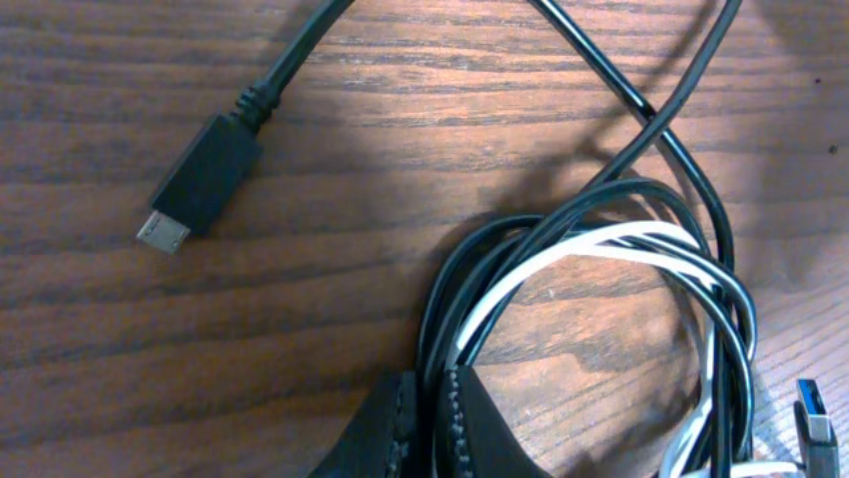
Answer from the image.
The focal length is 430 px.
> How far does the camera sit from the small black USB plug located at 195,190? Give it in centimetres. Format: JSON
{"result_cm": 8.4}
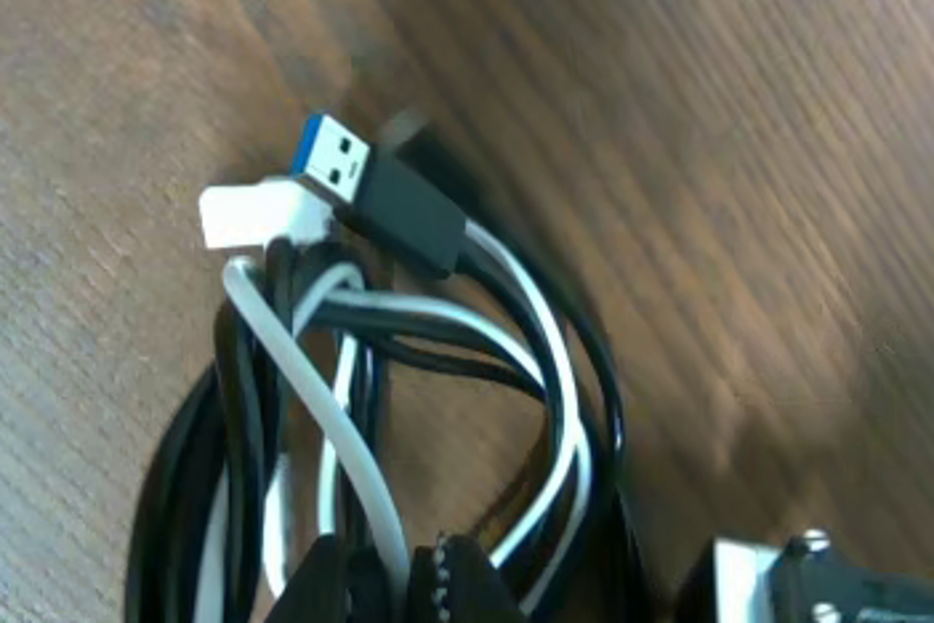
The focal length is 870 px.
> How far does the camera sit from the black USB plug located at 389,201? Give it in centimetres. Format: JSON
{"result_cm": 18.6}
